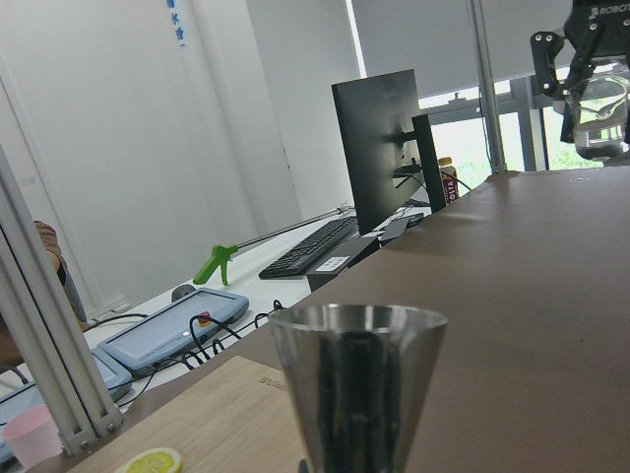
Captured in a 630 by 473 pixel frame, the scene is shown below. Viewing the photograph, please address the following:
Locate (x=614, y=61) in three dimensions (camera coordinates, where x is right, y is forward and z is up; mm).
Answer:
(268, 408, 159)

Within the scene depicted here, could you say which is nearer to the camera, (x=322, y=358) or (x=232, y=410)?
(x=322, y=358)

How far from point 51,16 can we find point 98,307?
148.4 centimetres

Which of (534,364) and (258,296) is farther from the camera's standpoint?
(258,296)

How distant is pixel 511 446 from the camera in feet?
1.31

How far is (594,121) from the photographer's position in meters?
0.41

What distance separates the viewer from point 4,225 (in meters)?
0.48

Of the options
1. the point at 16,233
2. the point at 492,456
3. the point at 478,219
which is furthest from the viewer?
the point at 478,219

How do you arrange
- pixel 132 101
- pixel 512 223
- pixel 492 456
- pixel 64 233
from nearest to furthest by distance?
pixel 492 456 < pixel 512 223 < pixel 64 233 < pixel 132 101

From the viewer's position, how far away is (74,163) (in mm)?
2336

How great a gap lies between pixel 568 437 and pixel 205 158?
102.94 inches

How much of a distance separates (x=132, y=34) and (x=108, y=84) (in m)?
0.32

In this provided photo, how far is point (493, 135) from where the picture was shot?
4.222ft

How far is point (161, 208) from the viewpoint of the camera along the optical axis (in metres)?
2.68

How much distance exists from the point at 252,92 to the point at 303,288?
161.2 cm

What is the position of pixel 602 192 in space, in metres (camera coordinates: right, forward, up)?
(0.611, 0.971, 0.099)

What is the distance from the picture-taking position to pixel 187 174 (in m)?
2.79

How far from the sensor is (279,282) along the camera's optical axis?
1.21 m

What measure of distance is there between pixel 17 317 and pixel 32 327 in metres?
0.02

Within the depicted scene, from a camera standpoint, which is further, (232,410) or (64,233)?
(64,233)

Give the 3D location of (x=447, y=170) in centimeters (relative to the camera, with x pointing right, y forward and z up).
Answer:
(39.0, 135.7, 20.2)

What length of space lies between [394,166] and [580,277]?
556 millimetres

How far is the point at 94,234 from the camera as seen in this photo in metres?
2.42
